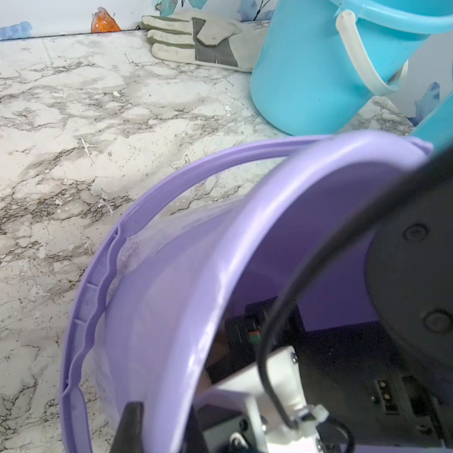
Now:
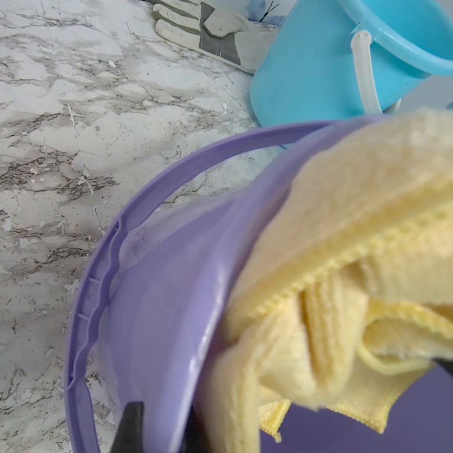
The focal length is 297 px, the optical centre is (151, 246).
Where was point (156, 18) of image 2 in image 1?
[151, 43]
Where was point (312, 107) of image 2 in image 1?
[313, 91]
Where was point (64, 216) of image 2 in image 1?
[90, 237]
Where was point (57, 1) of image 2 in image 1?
[61, 50]
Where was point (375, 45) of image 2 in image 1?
[362, 20]
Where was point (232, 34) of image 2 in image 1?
[226, 39]
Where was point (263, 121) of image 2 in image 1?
[267, 115]
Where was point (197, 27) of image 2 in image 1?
[191, 42]
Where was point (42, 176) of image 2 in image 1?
[67, 205]
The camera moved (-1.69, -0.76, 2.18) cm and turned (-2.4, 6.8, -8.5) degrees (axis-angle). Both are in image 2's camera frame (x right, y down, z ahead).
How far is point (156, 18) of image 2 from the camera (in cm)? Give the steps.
In image 1: (151, 43)
Lens distortion: small, but non-square pixels can throw off triangulation
Estimated depth: about 47.9 cm
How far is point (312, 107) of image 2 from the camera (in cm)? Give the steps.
In image 1: (313, 91)
Lens distortion: small, but non-square pixels can throw off triangulation
Estimated depth: about 39.2 cm
